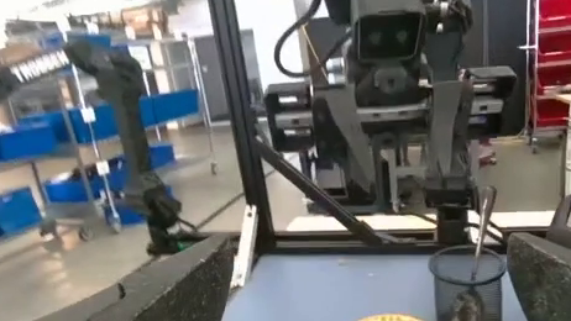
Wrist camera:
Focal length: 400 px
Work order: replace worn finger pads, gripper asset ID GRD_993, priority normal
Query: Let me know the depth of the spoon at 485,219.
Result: 484 mm.
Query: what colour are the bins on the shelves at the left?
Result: The bins on the left are blue.
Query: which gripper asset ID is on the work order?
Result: GRD_993
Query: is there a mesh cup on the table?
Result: Yes, there's a dark mesh cup on the right side of the table.
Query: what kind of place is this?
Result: a robotics lab or workshop
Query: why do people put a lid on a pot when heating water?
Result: A lid keeps the heat in, so the water boils faster.
